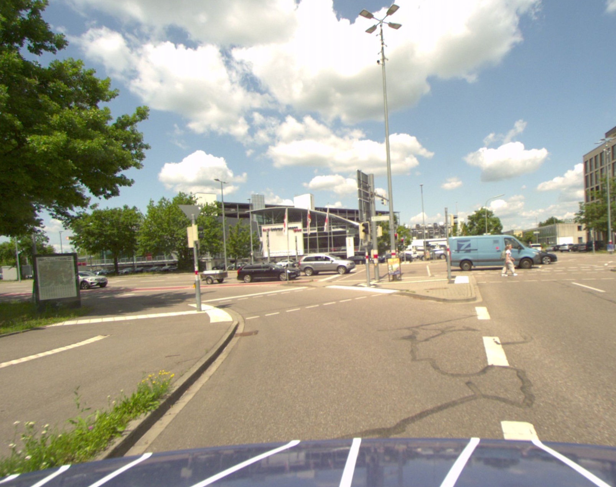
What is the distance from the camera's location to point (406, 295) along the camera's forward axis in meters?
12.0

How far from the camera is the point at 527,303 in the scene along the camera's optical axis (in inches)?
349

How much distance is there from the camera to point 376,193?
20.8 metres

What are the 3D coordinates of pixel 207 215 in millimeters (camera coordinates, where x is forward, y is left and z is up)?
(59423, 15366, 4294)

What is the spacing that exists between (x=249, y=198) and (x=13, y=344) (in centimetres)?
4368

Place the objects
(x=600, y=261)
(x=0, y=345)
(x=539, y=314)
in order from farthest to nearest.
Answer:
(x=600, y=261) > (x=0, y=345) > (x=539, y=314)

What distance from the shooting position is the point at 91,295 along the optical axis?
28.1 meters

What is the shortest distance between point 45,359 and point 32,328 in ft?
14.9

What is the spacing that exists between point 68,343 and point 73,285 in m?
8.68

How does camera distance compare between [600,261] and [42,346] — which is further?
[600,261]

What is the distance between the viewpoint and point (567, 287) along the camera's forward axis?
11701 millimetres

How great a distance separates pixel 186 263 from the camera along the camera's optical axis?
5780cm

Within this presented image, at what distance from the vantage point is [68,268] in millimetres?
16135

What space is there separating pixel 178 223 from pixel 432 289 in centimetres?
4947

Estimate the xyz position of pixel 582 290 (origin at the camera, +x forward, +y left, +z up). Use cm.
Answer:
(1065, -946, -158)

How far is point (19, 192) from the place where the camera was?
45.4 feet

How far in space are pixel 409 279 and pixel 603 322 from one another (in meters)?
13.8

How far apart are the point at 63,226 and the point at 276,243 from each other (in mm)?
46401

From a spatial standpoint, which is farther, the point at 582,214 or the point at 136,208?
the point at 136,208

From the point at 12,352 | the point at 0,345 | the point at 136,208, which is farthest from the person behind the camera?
the point at 136,208

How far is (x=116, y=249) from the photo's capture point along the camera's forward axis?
6111 centimetres

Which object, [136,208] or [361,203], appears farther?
[136,208]

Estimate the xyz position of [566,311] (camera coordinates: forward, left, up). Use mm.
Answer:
(7449, -6207, -1622)
